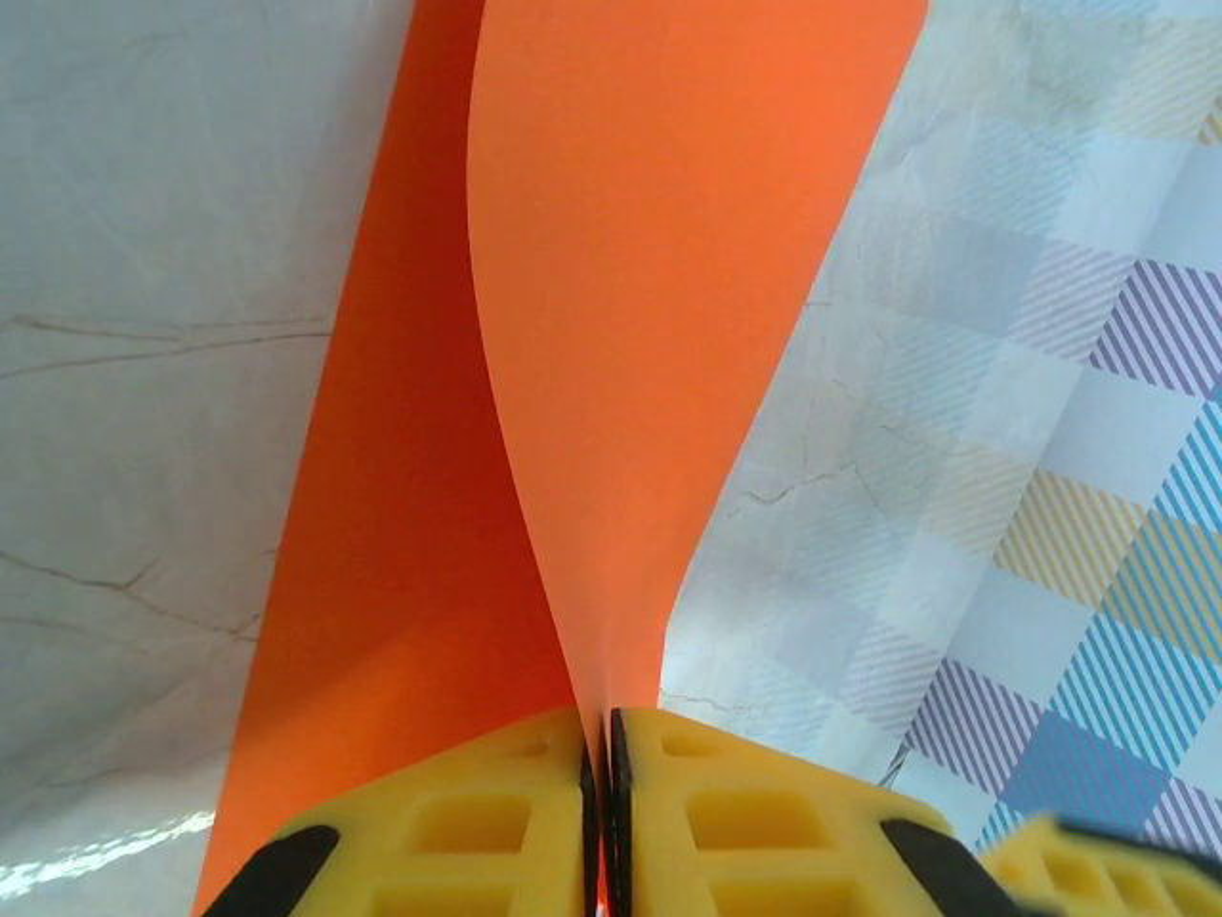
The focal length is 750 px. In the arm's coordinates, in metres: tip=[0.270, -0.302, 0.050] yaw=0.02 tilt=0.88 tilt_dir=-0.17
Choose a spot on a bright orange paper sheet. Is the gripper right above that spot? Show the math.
Bright orange paper sheet: at (608, 191)
Going straight down, the gripper lands at: (452, 633)
Error right in the picture ≈ 0.035 m
Error up in the picture ≈ 0.055 m
Picture right, in the arm's axes = (cos(yaw), sin(yaw)) = (cos(0.02), sin(0.02)) = (1.000, 0.020)
Picture up, in the arm's axes = (-sin(yaw), cos(yaw)) = (-0.020, 1.000)
Move = error right × picture right + error up × picture up = 0.035 × (1.000, 0.020) + 0.055 × (-0.020, 1.000) = (0.034, 0.056) m
Goal = tip + move = (0.270, -0.302) + (0.034, 0.056) = (0.304, -0.246) m
Length of the move = √(0.034² + 0.056²) = 0.066 m
Lined up (within 0.02 m)? 0.066 ≥ 0.02, so no
